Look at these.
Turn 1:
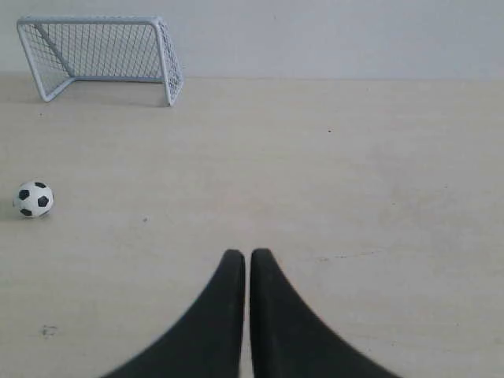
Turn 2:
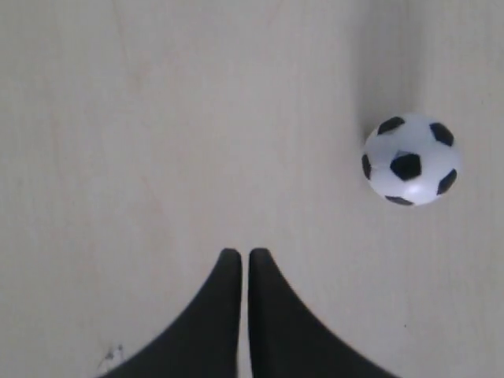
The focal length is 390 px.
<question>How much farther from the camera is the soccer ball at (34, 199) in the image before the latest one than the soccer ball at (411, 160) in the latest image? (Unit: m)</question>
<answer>0.240 meters</answer>
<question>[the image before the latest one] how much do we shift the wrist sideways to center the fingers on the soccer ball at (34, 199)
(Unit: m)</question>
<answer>0.206 meters left</answer>
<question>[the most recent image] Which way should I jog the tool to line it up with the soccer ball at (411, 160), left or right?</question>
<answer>right</answer>
